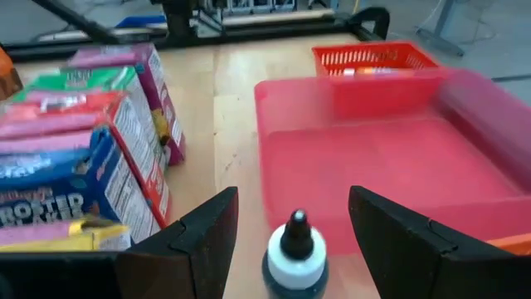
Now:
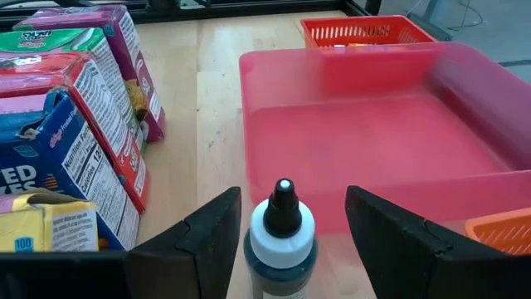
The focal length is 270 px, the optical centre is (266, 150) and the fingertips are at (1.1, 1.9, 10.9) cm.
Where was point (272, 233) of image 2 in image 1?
[287, 257]
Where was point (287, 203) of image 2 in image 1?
[301, 231]
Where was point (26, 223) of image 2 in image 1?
[79, 246]
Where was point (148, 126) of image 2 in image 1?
[170, 151]
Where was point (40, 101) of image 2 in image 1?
[87, 138]
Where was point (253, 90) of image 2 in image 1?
[267, 115]
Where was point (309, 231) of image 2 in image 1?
[320, 255]
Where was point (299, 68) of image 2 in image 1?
[309, 94]
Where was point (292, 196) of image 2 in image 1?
[306, 225]
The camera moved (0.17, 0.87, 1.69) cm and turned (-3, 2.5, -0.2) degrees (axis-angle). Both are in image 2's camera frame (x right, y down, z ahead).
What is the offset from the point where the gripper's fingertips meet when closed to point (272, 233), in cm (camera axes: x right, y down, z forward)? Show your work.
In image 1: (287, 257)
Lens distortion: small
With the camera's turn undone = (287, 257) rotated by (3, -2.5, 0.2) degrees = (275, 241)
Shift in y = 241 - 233 = 8 px, too small to triangulate
Depth ≈ 10.2 cm
Right of the camera = (x - centre x) × depth / focal length = (272 - 266) × 10.2 / 270 = 0.2 cm
Down from the camera = (y - centre y) × depth / focal length = (233 - 150) × 10.2 / 270 = 3.1 cm
Offset = (right, down, depth) - fingertips = (0.2, 3.1, 10.2) - (1.1, 1.9, 10.9) = (-0.9, 1.2, -0.7) cm
Between the fingers? yes
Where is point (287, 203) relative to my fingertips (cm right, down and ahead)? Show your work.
In image 1: (301, 231)
Lens distortion: small
With the camera's turn undone = (301, 231) rotated by (3, -2.5, 0.2) degrees = (288, 216)
Shift in y = 216 - 203 = 13 px
Pixels from centre = 216 - 150 = 66 px
Depth = (focal length × move down - pixels from centre × move ahead) / shift = (270 × 0.87 - 66 × 1.69) / 13 = (234.9 - 111.54) / 13 = 123.36 / 13 = 9.5 cm
Right of the camera = (x - centre x) × depth / focal length = (287 - 266) × 9.5 / 270 = 0.7 cm
Down from the camera = (y - centre y) × depth / focal length = (203 - 150) × 9.5 / 270 = 1.9 cm
Offset = (right, down, depth) - fingertips = (0.7, 1.9, 9.5) - (1.1, 1.9, 10.9) = (-0.4, 0.0, -1.4) cm
Between the fingers? yes
